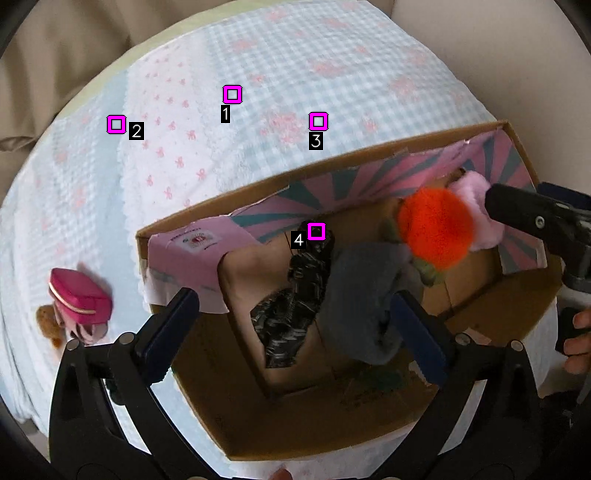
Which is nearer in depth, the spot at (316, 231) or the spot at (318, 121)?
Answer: The spot at (316, 231).
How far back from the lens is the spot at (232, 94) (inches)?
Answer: 10.1 inches.
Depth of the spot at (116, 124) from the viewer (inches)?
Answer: 10.2 inches.
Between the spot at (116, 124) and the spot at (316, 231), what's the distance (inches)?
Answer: 14.8 inches.
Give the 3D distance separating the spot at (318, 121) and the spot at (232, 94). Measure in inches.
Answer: 4.9 inches.
